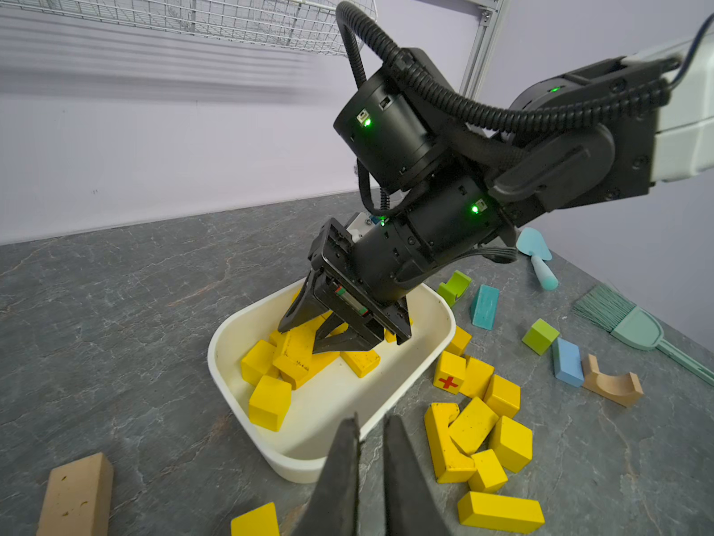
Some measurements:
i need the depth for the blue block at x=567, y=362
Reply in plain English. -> From the viewpoint of this photo, the blue block at x=567, y=362 is 39.0 centimeters away.
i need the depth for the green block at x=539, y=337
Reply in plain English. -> Looking through the camera, the green block at x=539, y=337 is about 40.4 centimeters away.
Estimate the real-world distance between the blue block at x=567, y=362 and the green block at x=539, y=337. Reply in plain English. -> The estimated distance from the green block at x=539, y=337 to the blue block at x=567, y=362 is 4.2 centimeters.
